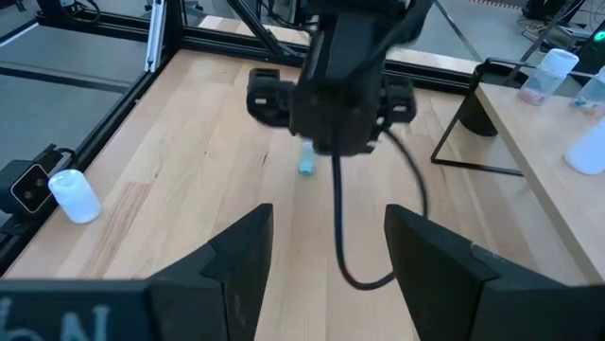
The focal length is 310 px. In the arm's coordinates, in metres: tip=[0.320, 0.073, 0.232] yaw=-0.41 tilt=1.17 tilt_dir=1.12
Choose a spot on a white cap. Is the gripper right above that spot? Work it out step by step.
White cap: pixel (558, 64)
Spot straight below the gripper: below the image
Error right in the image ~ 0.302 m
Error up in the image ~ 0.285 m
Image right, in the arm's axes = (cos(yaw), sin(yaw)) = (cos(-0.41), sin(-0.41)) = (0.917, -0.399)
Image up, in the arm's axes = (-sin(yaw), cos(yaw)) = (0.399, 0.917)
Move = error right * image right + error up * image up = 0.302 * (0.917, -0.399) + 0.285 * (0.399, 0.917) = (0.391, 0.141) m
Target = tip + move = (0.320, 0.073) + (0.391, 0.141) = (0.711, 0.214) m
Distance to move = sqrt(0.391**2 + 0.141**2) = 0.416 m
Lined up (within 0.02 m)? 0.416 >= 0.02, so no
